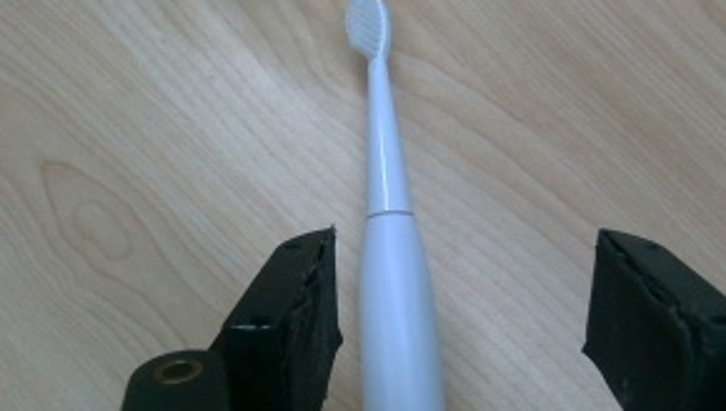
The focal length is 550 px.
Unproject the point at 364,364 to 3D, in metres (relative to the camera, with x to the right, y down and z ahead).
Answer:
(0.001, 0.048, 0.162)

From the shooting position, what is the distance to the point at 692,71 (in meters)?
0.20

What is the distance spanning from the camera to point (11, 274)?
7.42 inches

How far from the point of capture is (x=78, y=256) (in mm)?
189

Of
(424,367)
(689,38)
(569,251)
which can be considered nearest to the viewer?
(424,367)

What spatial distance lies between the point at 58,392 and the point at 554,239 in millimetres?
169

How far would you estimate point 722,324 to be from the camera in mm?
64

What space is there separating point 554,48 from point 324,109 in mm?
90

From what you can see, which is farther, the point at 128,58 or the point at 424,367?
the point at 128,58

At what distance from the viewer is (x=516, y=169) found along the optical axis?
192 mm

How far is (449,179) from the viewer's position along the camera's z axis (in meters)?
0.19

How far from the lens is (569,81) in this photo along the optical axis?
0.20 metres

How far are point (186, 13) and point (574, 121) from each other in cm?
14.9

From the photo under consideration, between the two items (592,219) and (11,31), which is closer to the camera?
(592,219)

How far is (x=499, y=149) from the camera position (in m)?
0.19

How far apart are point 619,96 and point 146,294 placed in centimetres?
18.1

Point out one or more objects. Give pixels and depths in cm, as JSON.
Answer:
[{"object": "handle", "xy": [401, 337], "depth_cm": 16.0}]

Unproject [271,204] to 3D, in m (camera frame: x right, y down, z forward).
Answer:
(-0.031, 0.000, 0.191)
